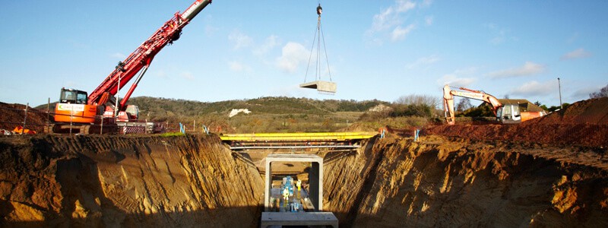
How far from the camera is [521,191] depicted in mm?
11180

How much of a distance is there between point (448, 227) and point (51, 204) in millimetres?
12126

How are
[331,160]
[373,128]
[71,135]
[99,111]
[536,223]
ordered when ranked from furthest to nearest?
[373,128] > [331,160] > [99,111] > [71,135] > [536,223]

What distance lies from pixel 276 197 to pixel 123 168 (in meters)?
21.6

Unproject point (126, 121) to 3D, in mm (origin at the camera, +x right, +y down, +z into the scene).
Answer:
(-11338, 461, 23359)

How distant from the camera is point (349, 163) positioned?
3048 cm

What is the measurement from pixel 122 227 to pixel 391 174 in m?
13.9

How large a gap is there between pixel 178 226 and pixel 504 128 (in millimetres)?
18658

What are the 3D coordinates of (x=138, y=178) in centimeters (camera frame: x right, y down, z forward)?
(-589, 229, 1302)

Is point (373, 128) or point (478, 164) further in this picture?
point (373, 128)

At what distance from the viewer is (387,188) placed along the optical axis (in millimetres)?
19469

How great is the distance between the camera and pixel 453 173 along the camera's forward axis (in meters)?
15.0

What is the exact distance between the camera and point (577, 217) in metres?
8.86

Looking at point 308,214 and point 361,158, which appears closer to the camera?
point 308,214

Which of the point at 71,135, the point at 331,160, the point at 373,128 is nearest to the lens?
the point at 71,135

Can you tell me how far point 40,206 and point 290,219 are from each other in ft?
47.8

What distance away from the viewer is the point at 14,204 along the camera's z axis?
26.7 feet

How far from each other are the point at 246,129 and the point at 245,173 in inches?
1472

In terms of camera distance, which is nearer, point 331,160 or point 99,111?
point 99,111

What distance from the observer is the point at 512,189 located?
1164 cm

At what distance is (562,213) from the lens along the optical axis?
916 centimetres

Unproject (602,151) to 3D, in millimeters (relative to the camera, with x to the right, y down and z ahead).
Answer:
(10269, 1295, 12586)

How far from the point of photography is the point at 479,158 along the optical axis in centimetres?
1414
